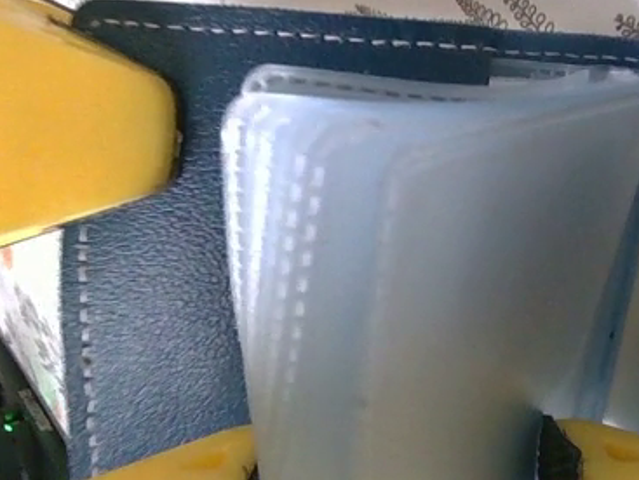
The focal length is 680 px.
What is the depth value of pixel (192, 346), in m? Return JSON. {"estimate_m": 0.102}
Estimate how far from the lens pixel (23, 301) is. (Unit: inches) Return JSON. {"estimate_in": 16.6}
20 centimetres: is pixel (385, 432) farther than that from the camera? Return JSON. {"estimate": false}
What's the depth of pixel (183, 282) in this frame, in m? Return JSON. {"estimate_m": 0.100}
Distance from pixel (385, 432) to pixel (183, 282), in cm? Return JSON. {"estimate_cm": 4.3}
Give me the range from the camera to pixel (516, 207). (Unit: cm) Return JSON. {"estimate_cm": 6.7}
